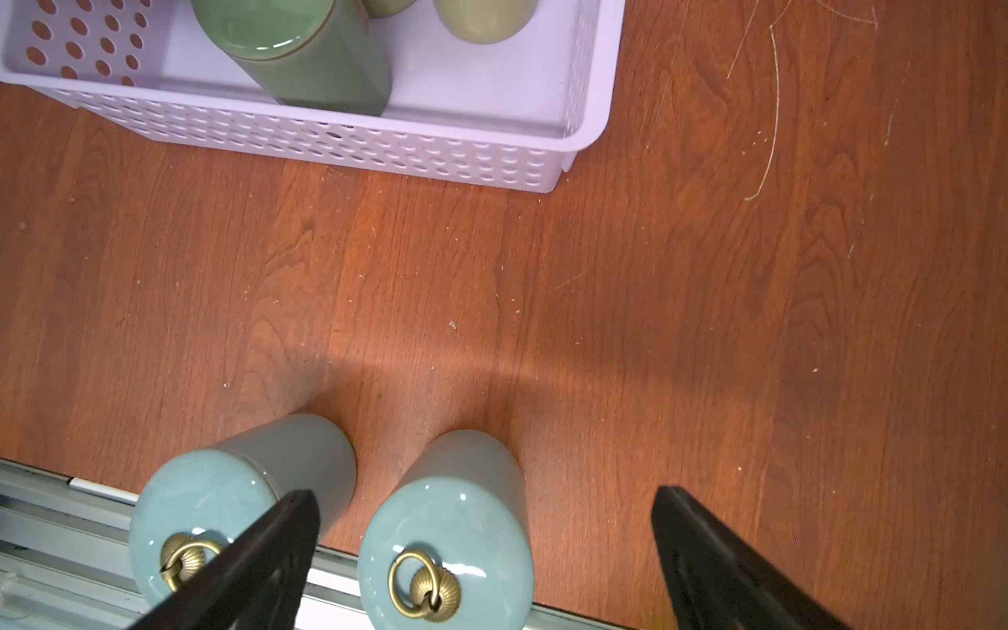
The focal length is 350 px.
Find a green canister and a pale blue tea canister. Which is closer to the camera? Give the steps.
Green canister: pixel (306, 46), depth ≈ 17.7 cm
Pale blue tea canister: pixel (446, 571), depth ≈ 14.3 cm
Depths: 14.3 < 17.7
Answer: pale blue tea canister
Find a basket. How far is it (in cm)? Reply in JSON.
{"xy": [491, 116], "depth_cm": 24.8}
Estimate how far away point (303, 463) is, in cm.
19.2
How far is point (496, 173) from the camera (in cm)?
21.2
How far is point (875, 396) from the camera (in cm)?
22.1
